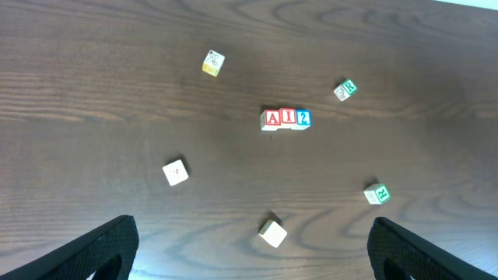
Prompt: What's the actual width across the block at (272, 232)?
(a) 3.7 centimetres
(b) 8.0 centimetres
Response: a

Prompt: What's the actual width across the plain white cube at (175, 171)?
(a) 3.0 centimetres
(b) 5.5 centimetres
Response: a

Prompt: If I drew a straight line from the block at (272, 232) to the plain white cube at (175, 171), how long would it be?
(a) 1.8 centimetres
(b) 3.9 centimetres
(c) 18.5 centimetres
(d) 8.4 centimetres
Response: c

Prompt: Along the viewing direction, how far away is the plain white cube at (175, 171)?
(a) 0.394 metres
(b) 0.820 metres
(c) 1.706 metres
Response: a

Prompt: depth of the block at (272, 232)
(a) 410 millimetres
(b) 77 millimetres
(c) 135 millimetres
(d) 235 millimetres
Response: a

